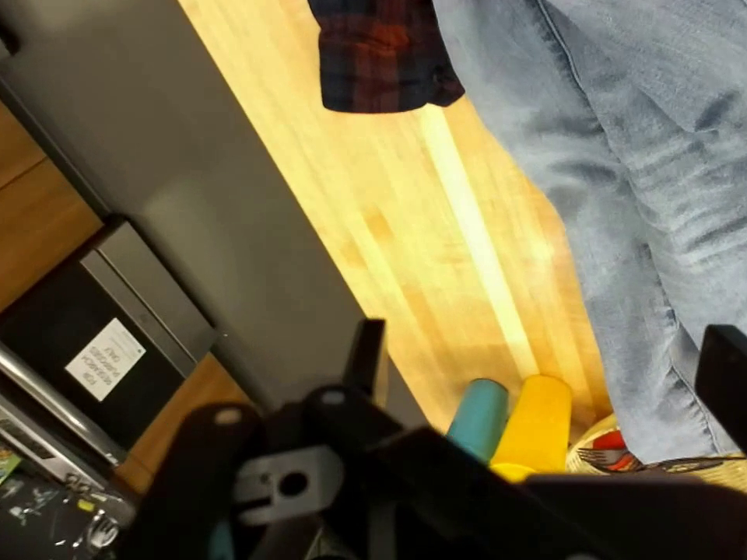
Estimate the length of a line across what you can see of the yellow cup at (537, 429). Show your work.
Real span ≈ 7.2 cm
Endpoints: (505, 426), (569, 432)
Apparent span = √((569 − 505)² + (432 − 426)²) = 64 px
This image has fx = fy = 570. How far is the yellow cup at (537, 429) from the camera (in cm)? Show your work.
Depth = focal length × real span / apparent span = 570 × 7.2 / 64 = 64.1 cm
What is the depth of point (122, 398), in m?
2.442
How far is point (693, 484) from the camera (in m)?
0.094
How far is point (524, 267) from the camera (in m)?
0.565
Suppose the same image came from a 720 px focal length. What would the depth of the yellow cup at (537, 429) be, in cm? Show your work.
Depth = focal length × real span / apparent span = 720 × 7.2 / 64 = 81.0 cm
